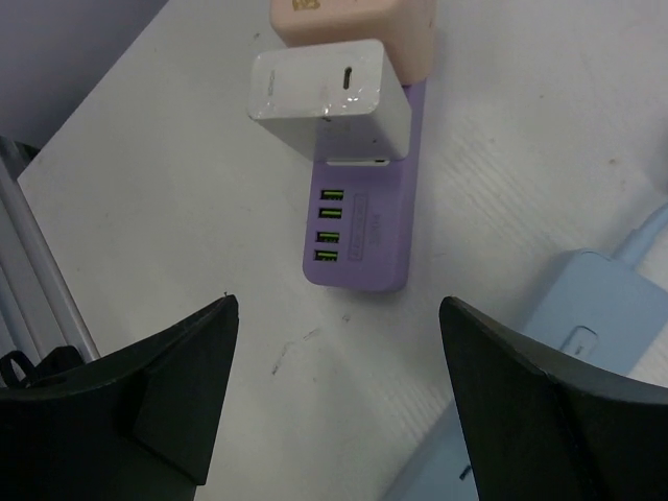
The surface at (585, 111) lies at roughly 19.7 centimeters from the camera.
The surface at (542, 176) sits 20.1 centimeters from the camera.
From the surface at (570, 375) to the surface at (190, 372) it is 8.7 centimeters.
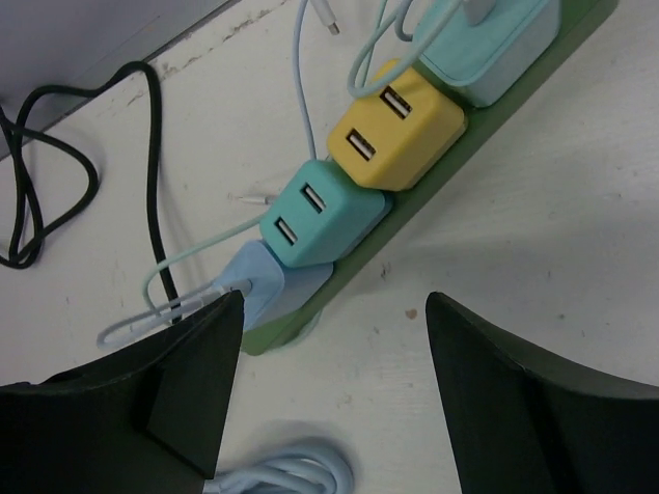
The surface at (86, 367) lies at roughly 8.3 centimeters from the camera.
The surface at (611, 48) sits 16.3 centimeters from the camera.
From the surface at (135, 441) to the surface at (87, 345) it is 37.6 centimeters.
